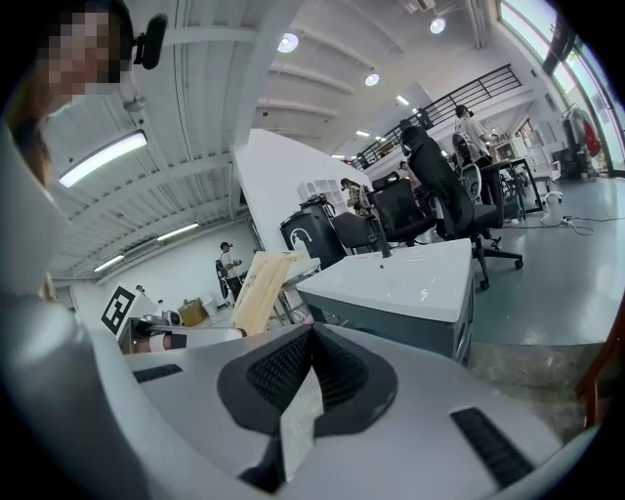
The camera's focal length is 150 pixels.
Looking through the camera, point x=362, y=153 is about 5.7 m away.
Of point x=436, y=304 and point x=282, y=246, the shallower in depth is point x=436, y=304.
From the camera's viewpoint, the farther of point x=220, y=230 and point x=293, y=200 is point x=220, y=230.
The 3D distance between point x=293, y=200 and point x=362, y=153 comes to 5.1 m.
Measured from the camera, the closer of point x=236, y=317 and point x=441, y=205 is point x=236, y=317.
